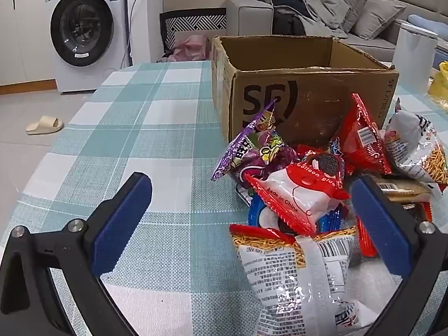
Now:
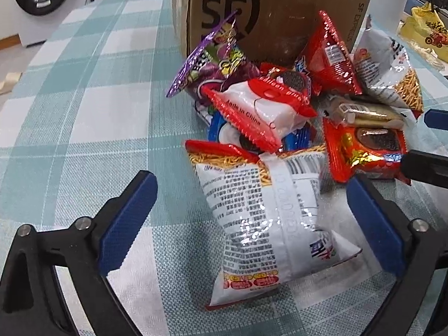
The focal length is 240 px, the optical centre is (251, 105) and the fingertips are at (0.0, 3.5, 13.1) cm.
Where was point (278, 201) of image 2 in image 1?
[311, 280]
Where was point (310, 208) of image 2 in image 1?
[338, 286]
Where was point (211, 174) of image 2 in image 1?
[253, 255]
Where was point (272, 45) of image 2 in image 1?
[308, 127]
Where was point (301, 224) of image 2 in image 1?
[329, 299]
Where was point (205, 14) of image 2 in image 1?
[247, 102]
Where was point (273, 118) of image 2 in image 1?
[309, 206]
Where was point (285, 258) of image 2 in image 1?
[313, 326]
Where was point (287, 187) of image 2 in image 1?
[320, 269]
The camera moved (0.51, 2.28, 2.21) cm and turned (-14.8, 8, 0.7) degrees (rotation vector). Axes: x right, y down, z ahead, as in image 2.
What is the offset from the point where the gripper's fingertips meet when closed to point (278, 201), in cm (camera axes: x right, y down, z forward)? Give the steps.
Match in image 1: (311, 280)
Lens distortion: too large to triangulate
Estimated depth: about 12.7 cm
Right of the camera: about 1.6 cm
Down from the camera: about 5.4 cm
Offset = (right, down, depth) - fingertips = (1.6, 5.4, 12.7) - (0.0, 3.5, 13.1) = (1.6, 1.9, -0.4) cm
Is that point where the fingertips would close? maybe
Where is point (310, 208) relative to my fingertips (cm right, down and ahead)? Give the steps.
Match in image 1: (338, 286)
Lens distortion: too large to triangulate
Estimated depth: about 12.5 cm
Right of the camera: about 3.4 cm
Down from the camera: about 5.9 cm
Offset = (right, down, depth) - fingertips = (3.4, 5.9, 12.5) - (0.0, 3.5, 13.1) = (3.4, 2.4, -0.6) cm
Is that point where the fingertips would close? no
